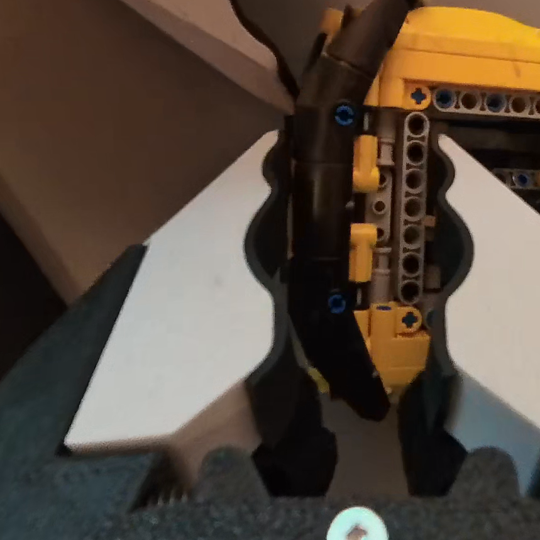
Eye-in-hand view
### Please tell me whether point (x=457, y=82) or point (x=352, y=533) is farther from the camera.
point (x=457, y=82)

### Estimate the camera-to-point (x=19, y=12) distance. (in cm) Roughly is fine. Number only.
17

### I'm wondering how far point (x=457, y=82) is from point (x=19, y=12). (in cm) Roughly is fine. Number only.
14

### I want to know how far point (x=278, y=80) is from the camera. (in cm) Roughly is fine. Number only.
13

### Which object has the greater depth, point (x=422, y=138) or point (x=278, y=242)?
point (x=422, y=138)

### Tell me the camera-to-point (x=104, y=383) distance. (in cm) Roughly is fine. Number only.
8

